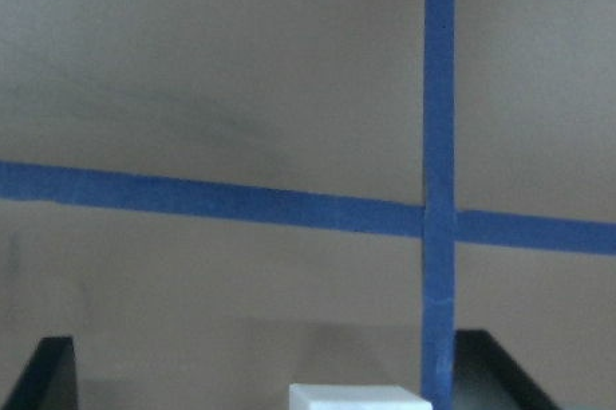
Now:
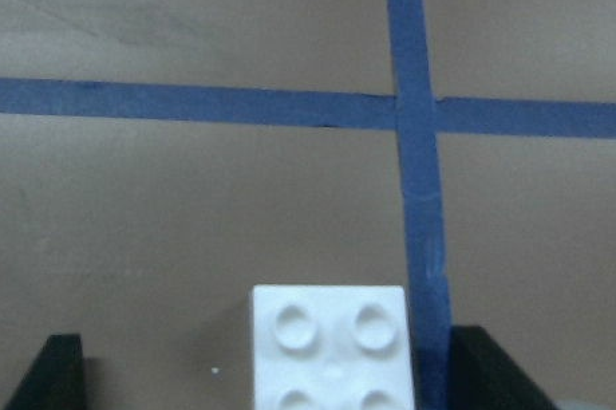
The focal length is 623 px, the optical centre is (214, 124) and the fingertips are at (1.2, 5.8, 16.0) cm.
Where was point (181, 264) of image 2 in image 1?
[226, 358]
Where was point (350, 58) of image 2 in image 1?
[387, 166]
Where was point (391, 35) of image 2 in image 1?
[425, 146]
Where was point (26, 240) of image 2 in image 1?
[87, 334]
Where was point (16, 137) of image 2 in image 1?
[76, 229]
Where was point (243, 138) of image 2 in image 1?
[286, 239]
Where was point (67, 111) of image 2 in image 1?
[125, 205]
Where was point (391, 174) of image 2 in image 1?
[414, 279]
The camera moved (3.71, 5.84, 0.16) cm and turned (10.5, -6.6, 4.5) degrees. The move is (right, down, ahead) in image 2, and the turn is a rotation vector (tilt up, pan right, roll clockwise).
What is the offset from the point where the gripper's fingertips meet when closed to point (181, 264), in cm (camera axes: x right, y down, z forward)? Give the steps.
Match in image 1: (226, 358)
Lens distortion: small
With the camera's turn undone = (226, 358) rotated by (-10.5, 6.6, -4.5) degrees = (328, 498)
Parallax in y = 498 - 264 = 234 px
Pixels from centre = 498 - 124 = 374 px
Depth = (focal length * move down - pixels from centre * move ahead) / parallax = (623 * 5.84 - 374 * 0.16) / 234 = (3638.32 - 59.84) / 234 = 3578.48 / 234 = 15.3 cm
Right of the camera = (x - centre x) * depth / focal length = (181 - 214) * 15.3 / 623 = -0.8 cm
Down from the camera = (y - centre y) * depth / focal length = (264 - 124) * 15.3 / 623 = 3.4 cm
From the fingertips = (right, down, depth) - fingertips = (-0.8, 3.4, 15.3) - (1.2, 5.8, 16.0) = (-2.0, -2.4, -0.7) cm
Between the fingers? no
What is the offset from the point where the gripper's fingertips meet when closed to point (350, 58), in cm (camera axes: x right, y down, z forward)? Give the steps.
Match in image 1: (387, 166)
Lens distortion: small
With the camera's turn undone = (387, 166) rotated by (-10.5, 6.6, -4.5) degrees = (481, 270)
Parallax in y = 270 - 58 = 212 px
Pixels from centre = 270 - 124 = 146 px
Depth = (focal length * move down - pixels from centre * move ahead) / parallax = (623 * 5.84 - 146 * 0.16) / 212 = (3638.32 - 23.36) / 212 = 3614.96 / 212 = 17.1 cm
Right of the camera = (x - centre x) * depth / focal length = (350 - 214) * 17.1 / 623 = 3.7 cm
Down from the camera = (y - centre y) * depth / focal length = (58 - 124) * 17.1 / 623 = -1.8 cm
From the fingertips = (right, down, depth) - fingertips = (3.7, -1.8, 17.1) - (1.2, 5.8, 16.0) = (2.5, -7.6, 1.1) cm
Between the fingers? no
